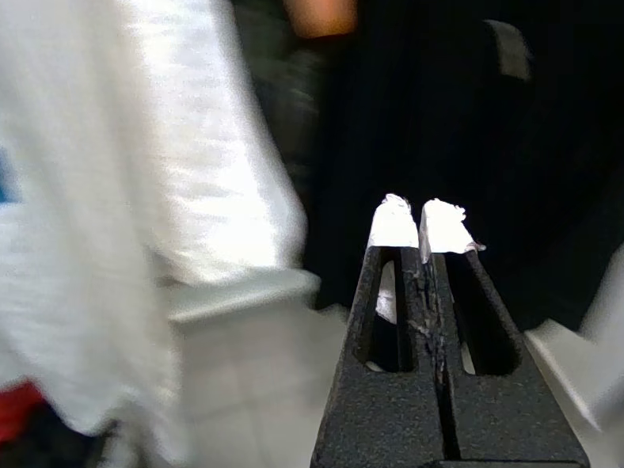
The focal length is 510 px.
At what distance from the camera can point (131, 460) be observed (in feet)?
2.848

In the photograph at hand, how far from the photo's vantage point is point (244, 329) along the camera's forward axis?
1352 mm

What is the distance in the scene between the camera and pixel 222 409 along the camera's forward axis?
121.2 cm

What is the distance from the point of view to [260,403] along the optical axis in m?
1.217

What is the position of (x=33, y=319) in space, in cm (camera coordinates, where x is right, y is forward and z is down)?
(-22.4, 44.5, 7.0)

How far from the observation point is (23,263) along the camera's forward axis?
1.340 feet

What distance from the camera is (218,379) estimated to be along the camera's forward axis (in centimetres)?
126.7

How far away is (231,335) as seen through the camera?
1345 millimetres

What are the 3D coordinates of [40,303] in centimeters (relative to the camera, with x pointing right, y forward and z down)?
(-21.3, 43.3, 5.5)

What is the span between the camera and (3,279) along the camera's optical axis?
0.414 metres

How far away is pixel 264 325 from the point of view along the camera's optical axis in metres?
1.354
